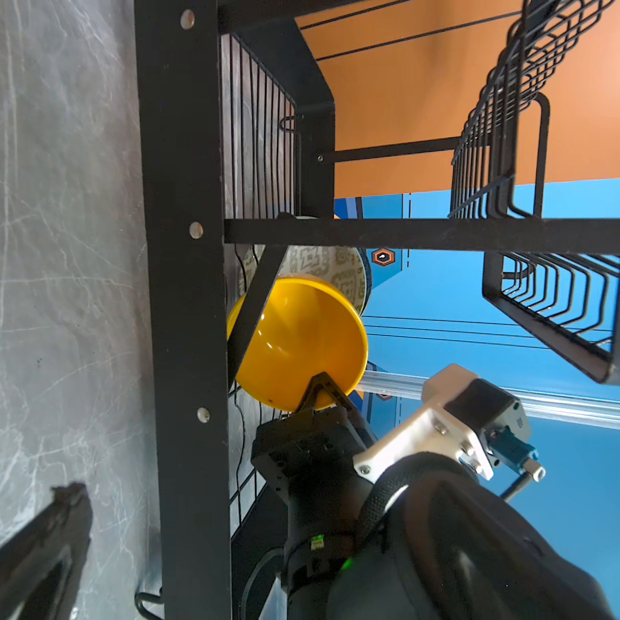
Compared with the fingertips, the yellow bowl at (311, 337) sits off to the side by 1.8 in to the right.
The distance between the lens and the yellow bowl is 11.7 in.
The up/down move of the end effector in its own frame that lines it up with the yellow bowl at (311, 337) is 2.7 in down.
